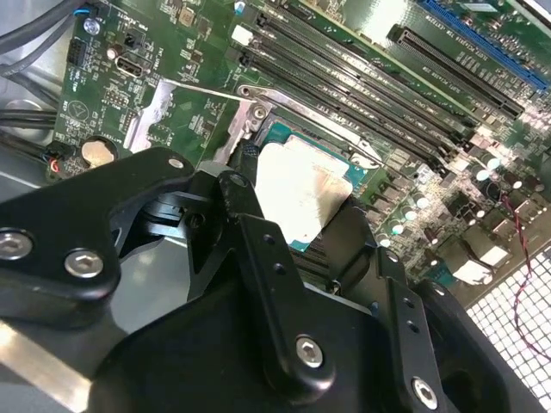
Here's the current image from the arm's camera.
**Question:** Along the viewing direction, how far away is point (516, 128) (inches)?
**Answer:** about 8.3 inches

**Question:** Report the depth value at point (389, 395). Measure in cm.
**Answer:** about 6.7 centimetres

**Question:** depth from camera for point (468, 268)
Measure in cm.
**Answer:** about 23.8 centimetres

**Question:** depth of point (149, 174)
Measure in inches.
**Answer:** about 3.6 inches

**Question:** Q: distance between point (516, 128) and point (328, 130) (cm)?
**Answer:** about 11.8 centimetres

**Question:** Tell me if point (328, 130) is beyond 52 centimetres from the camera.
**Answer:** no

